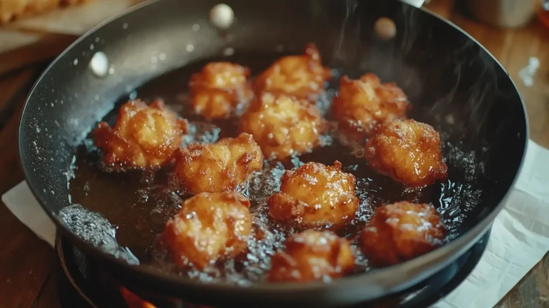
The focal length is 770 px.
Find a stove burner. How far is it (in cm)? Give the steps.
Location: (108, 289)
Opposite edges: (59, 279), (464, 279)
Size in pixels = 464 - 59 = 405 px
Actual size ≈ 21.0 cm
Distance from the camera = focal length * actual size / size in pixels = 770 * 21.0 / 405 = 39.9 cm
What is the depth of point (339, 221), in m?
0.416
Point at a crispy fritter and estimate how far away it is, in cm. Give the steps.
Location: (140, 136)
Opposite edges: (98, 148), (186, 123)
Size in pixels = sqrt((186 - 98)^2 + (148 - 123)^2) = 91 px
Actual size ≈ 5.4 cm
Distance from the camera = focal length * actual size / size in pixels = 770 * 5.4 / 91 = 45.7 cm
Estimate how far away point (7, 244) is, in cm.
45.3
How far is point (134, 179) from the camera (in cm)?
44.9
